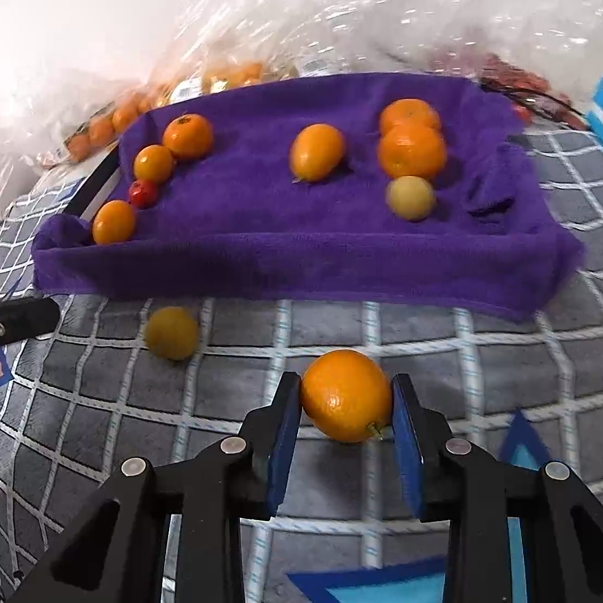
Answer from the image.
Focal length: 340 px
> In a top-to-bottom list of what's in the photo, would the pale yellow fruit at [410, 197] be placed after the orange at [344, 387]?
no
> To back away from the purple towel at [500, 245], should the gripper move toward the right or left side of the image?
left
> If every pixel's x were replaced by width minus x, which side would the pale yellow fruit at [410, 197] land on, left or right?
left
> If this were one lens of a stereo pair, which would show the smaller disparity between left and right images: the orange at [344, 387] or the pale yellow fruit at [410, 197]?
the pale yellow fruit
